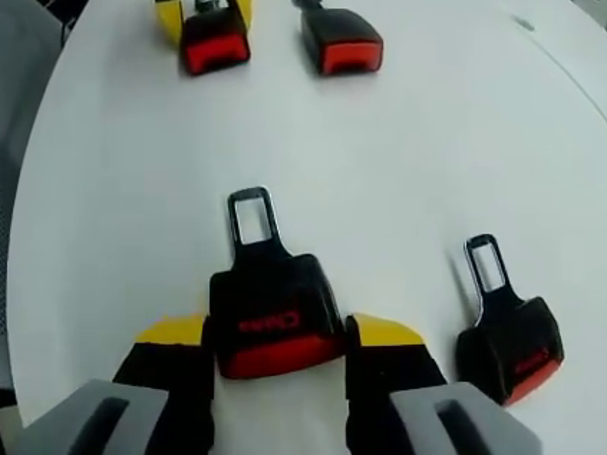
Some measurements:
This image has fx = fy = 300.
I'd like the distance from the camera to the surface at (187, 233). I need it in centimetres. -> The depth is 15cm.
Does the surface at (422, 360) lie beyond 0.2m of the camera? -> No
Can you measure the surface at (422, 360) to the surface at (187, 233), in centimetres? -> The distance is about 12cm.
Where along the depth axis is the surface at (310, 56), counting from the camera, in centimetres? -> I'd estimate 21cm.
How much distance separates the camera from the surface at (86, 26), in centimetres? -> I'd estimate 26cm.
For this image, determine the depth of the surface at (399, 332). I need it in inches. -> Roughly 4in.
